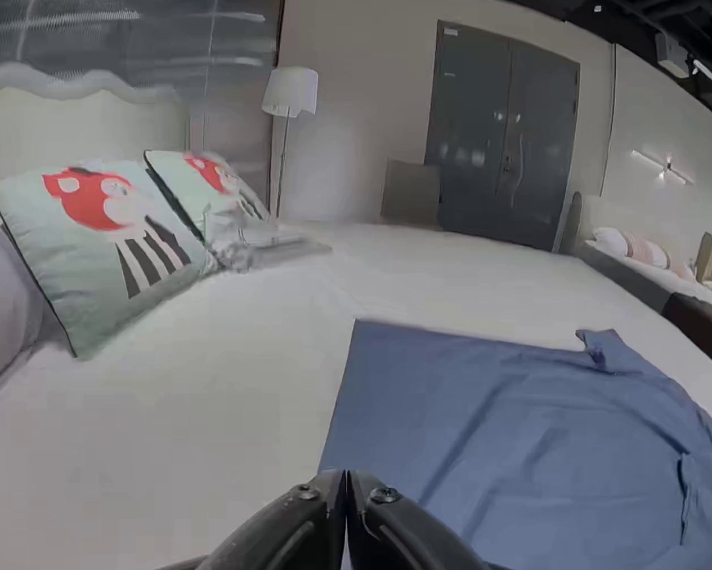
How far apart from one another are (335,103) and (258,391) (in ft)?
9.252

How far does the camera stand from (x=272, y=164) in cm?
270.3

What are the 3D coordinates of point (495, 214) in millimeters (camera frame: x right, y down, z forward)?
(1306, -702, 2830)

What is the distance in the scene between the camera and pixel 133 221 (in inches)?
20.07

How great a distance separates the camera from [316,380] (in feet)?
1.222

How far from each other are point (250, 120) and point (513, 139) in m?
2.230

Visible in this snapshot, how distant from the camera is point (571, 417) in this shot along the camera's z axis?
32.6 centimetres

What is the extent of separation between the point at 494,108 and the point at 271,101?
190.6cm

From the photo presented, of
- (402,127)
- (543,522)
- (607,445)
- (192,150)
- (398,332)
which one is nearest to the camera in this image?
(543,522)

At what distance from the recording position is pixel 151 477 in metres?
0.213

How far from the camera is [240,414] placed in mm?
307

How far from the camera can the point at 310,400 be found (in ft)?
1.116

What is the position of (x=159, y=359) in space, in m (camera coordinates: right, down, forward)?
(-0.273, 0.093, 0.380)

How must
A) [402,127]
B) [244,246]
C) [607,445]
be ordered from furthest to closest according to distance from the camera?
[402,127], [244,246], [607,445]

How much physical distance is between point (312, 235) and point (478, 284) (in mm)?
598

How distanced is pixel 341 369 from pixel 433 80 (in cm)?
290.2

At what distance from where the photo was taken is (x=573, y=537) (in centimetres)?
17.5

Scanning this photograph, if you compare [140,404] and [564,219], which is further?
[564,219]

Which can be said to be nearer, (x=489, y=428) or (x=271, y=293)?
(x=489, y=428)

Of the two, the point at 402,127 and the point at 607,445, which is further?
the point at 402,127

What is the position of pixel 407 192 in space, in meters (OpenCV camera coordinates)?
(0.340, -0.623, 2.077)

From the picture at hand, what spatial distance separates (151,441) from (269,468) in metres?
0.130

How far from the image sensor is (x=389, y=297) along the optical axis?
0.634m
